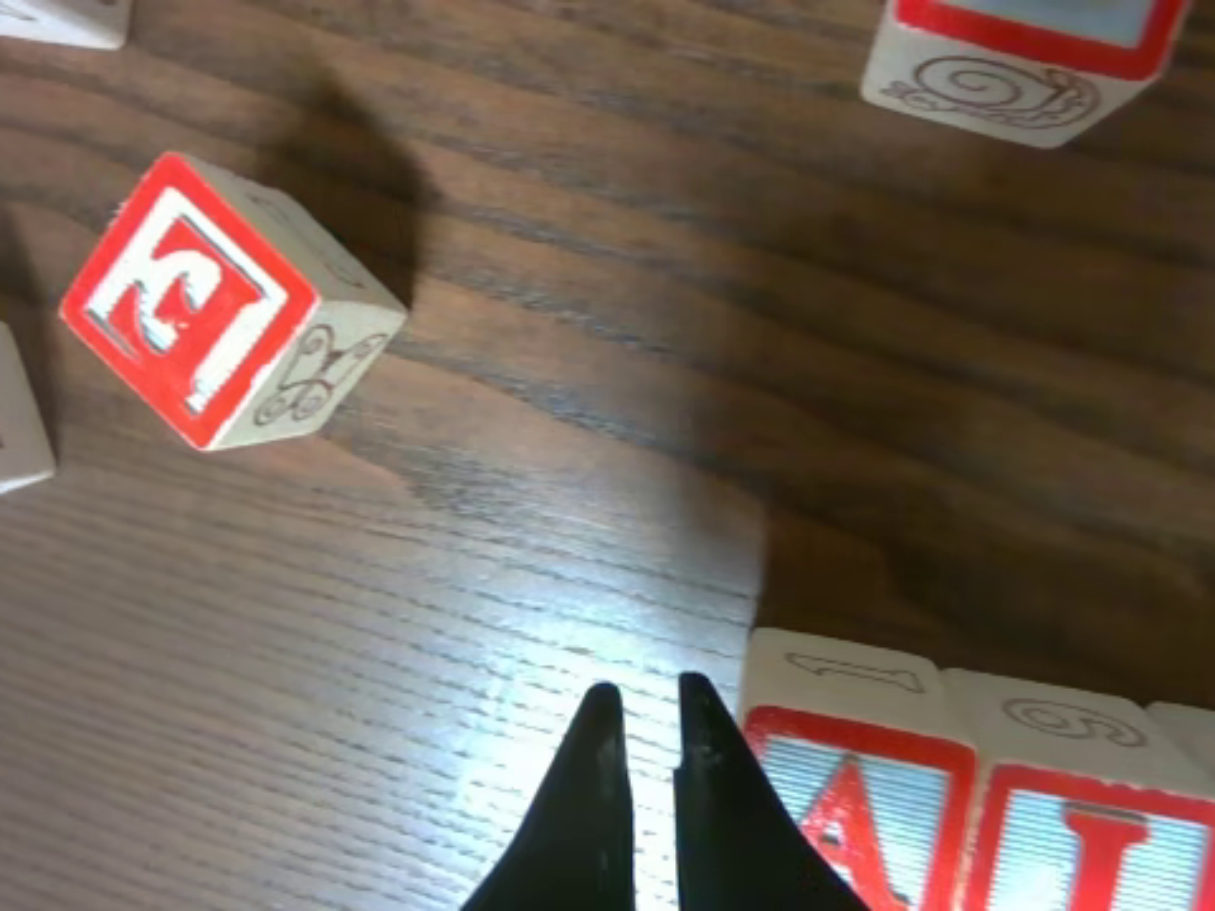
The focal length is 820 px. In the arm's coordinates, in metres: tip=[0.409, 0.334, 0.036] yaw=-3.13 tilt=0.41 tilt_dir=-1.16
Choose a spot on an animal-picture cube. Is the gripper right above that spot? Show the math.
Animal-picture cube: pixel (851, 730)
Where the gripper would land: (668, 650)
Offset right in the picture ≈ 0.027 m
Offset up in the picture ≈ 0.000 m
Picture right, in the arm's axes = (cos(yaw), sin(yaw)) = (cos(-3.13), sin(-3.13)) = (-1.000, -0.012)
Picture up, in the arm's axes = (-sin(yaw), cos(yaw)) = (0.012, -1.000)
Move = offset right · picture right + offset up · picture up = 0.027 · (-1.000, -0.012) + 0.000 · (0.012, -1.000) = (-0.027, 0.000) m
New position = tip + move = (0.409, 0.334) + (-0.027, 0.000) = (0.382, 0.334) m
Length of the move = √((-0.027)² + 0.000²) = 0.027 m
Lined up (within 0.02 m)? 0.027 ≥ 0.02, so no
